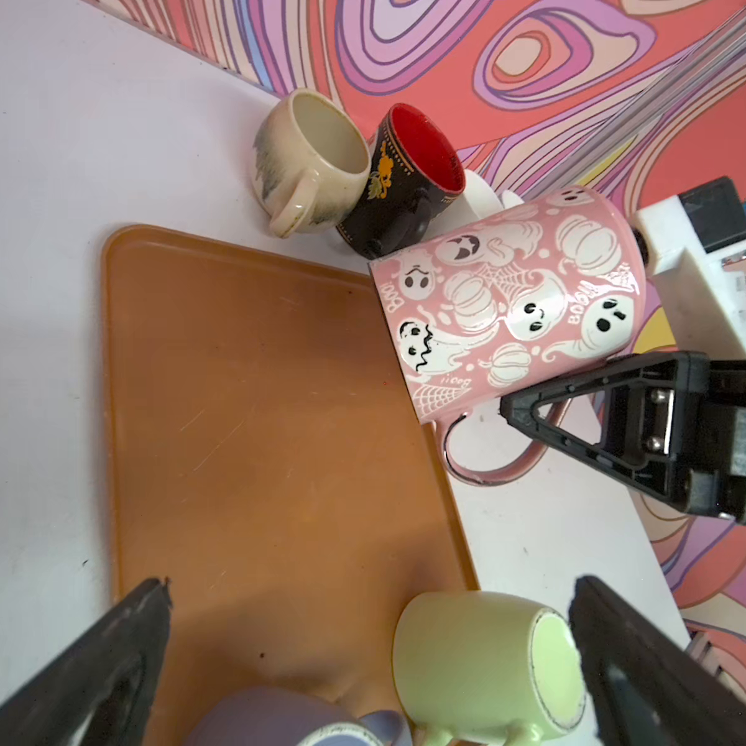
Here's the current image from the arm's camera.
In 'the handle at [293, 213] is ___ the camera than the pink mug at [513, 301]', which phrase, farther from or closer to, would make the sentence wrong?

Closer to.

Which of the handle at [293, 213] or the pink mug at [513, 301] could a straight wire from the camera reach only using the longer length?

The handle.

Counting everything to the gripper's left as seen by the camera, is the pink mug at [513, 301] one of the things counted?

No.

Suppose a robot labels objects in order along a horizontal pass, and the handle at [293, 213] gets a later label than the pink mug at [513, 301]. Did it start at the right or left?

Right.

